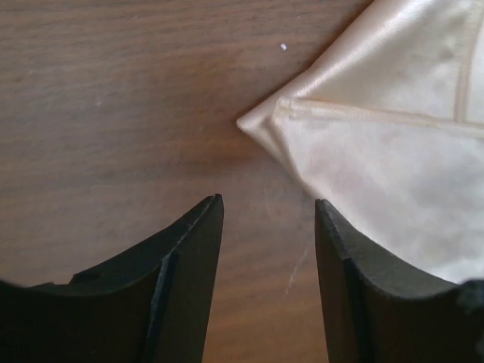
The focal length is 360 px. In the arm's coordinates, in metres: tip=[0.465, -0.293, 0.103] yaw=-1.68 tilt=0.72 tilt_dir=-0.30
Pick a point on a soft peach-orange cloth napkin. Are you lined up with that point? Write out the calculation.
Soft peach-orange cloth napkin: pixel (434, 123)
Spot straight below the gripper: (250, 167)
Offset right in the picture ~ 0.123 m
Offset up in the picture ~ 0.028 m
Picture right, in the arm's axes = (cos(yaw), sin(yaw)) = (cos(-1.68), sin(-1.68)) = (-0.109, -0.994)
Picture up, in the arm's axes = (-sin(yaw), cos(yaw)) = (0.994, -0.109)
Move = offset right * picture right + offset up * picture up = 0.123 * (-0.109, -0.994) + 0.028 * (0.994, -0.109) = (0.014, -0.125) m
New position = tip + move = (0.465, -0.293) + (0.014, -0.125) = (0.479, -0.418) m
Length of the move = sqrt(0.014**2 + (-0.125)**2) = 0.126 m
Lined up (within 0.02 m)? 0.126 >= 0.02, so no
